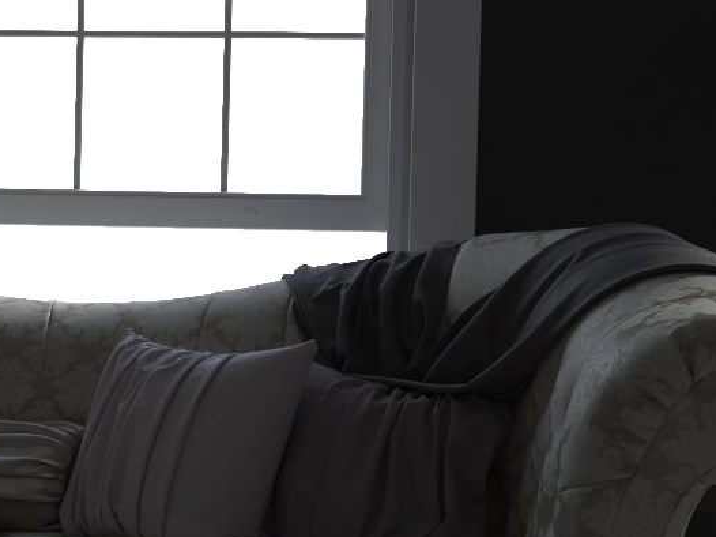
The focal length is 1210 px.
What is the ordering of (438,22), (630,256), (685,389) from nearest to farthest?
(685,389), (630,256), (438,22)

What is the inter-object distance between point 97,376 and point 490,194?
1.28m

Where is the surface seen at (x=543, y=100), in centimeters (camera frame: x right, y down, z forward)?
(52, -47, 347)

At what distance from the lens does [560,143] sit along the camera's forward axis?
11.4 ft

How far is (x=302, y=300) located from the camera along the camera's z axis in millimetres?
2773

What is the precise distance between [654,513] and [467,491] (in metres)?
0.62

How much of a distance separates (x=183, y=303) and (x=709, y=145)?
1560mm

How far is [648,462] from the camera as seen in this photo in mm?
1757

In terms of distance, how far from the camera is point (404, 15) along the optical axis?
3382 millimetres

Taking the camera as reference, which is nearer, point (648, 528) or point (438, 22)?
point (648, 528)

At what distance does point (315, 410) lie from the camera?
2448 mm

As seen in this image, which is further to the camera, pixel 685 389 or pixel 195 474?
pixel 195 474

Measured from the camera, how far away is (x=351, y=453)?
7.74 feet

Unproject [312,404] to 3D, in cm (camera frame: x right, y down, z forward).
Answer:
(-9, 28, 248)

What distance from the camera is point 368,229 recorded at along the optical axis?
341cm

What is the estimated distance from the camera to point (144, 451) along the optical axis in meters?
2.38

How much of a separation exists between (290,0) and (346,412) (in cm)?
150

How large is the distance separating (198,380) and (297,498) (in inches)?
12.4

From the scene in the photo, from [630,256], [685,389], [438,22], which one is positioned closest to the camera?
[685,389]

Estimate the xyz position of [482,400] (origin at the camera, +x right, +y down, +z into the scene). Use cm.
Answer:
(24, 26, 237)

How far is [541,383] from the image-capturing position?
7.47 ft

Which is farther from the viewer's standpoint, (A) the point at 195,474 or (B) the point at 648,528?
(A) the point at 195,474

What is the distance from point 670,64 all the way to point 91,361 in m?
1.81
